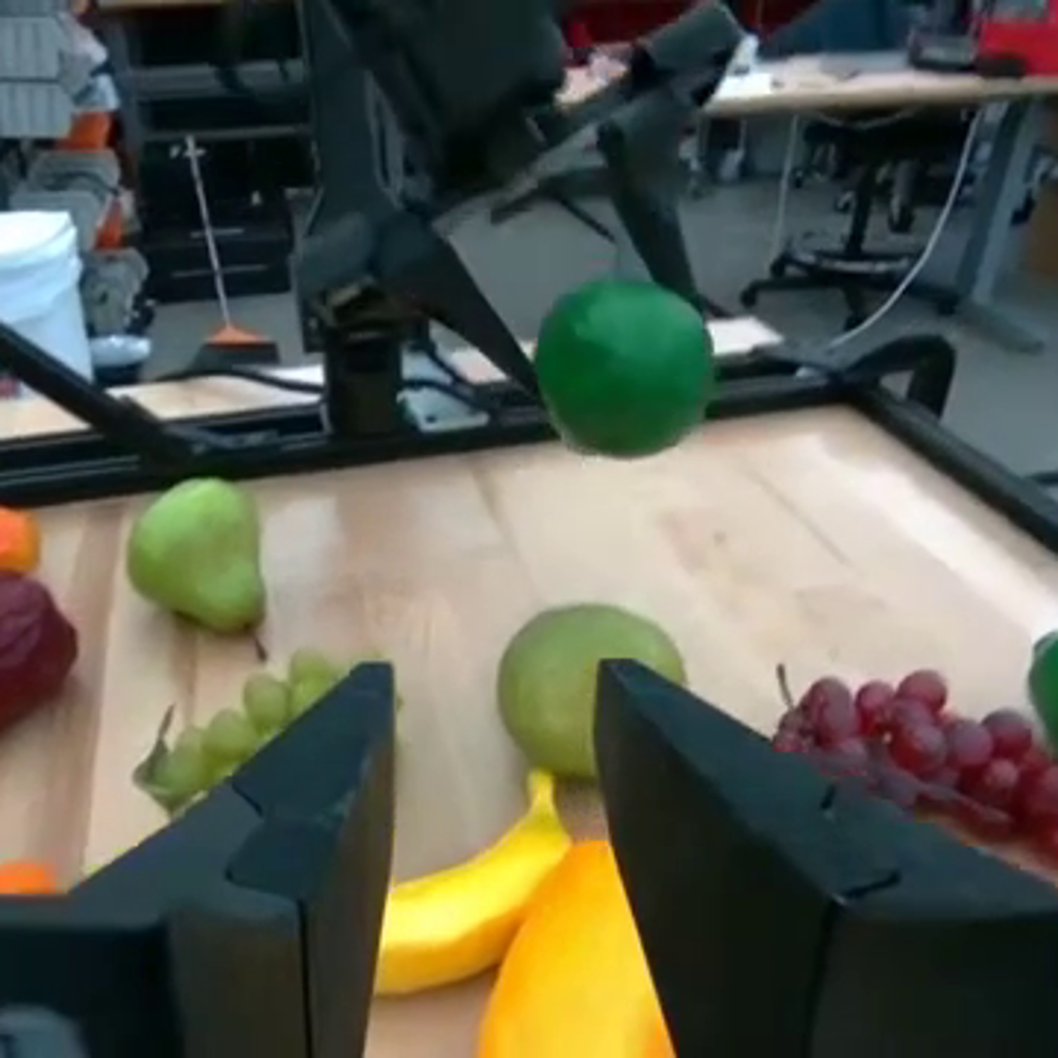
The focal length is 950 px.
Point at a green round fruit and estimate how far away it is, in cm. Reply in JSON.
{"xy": [621, 351], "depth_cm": 32.5}
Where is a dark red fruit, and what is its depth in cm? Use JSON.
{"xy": [921, 689], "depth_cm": 39.2}
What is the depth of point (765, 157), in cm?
394.5
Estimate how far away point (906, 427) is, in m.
0.66
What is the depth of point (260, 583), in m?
0.51
